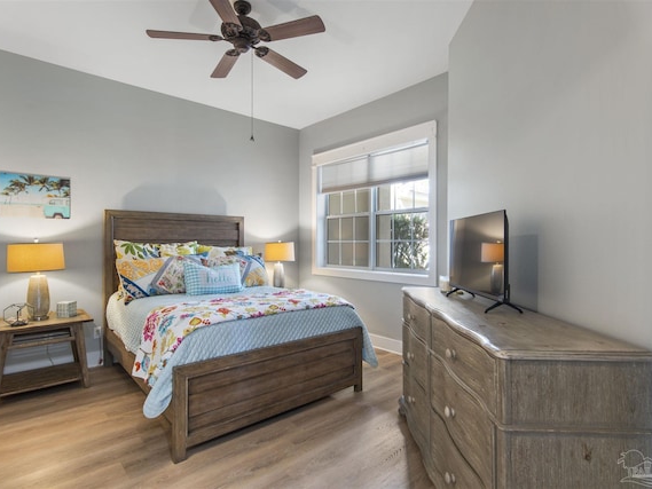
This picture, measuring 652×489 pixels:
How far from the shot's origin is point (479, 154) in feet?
7.68

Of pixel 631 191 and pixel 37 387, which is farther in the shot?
pixel 37 387

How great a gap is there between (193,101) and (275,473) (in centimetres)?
376

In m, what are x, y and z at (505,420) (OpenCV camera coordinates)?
(0.53, 0.53, 1.02)

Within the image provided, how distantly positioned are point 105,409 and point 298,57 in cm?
318

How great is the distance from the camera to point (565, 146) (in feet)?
4.91

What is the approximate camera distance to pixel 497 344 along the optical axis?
109cm

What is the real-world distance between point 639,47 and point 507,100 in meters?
0.88

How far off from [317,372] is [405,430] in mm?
687

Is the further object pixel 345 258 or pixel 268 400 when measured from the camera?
pixel 345 258

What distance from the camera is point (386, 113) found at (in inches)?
148

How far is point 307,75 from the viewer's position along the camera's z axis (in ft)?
10.7

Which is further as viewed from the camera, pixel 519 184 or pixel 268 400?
pixel 268 400

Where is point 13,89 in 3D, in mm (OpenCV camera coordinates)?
(-2690, -1328, 2806)

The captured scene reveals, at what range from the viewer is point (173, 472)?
5.73ft

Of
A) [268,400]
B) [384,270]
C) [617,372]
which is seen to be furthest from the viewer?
[384,270]

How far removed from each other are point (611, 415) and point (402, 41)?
274cm

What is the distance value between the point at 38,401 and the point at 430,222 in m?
3.62

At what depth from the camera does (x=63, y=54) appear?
2842 millimetres

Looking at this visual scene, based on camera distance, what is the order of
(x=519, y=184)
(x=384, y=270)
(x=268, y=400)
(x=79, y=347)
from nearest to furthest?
(x=519, y=184), (x=268, y=400), (x=79, y=347), (x=384, y=270)

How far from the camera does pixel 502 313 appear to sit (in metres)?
1.58

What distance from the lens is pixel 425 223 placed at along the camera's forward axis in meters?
3.60

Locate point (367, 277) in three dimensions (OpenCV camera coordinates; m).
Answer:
(0.48, 0.39, 3.98)
